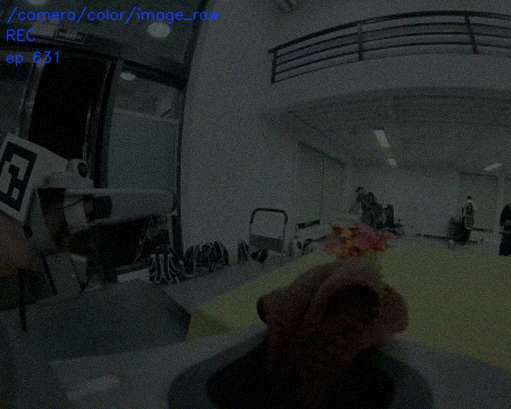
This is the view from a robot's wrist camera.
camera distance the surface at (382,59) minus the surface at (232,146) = -116 cm.
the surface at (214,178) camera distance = 281 cm.
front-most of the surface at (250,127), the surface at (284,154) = The surface at (250,127).
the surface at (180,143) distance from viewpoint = 264 cm.
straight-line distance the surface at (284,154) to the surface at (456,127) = 348 cm.
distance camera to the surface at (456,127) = 239 cm.
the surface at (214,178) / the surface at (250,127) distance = 107 cm.
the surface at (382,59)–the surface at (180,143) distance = 279 cm.
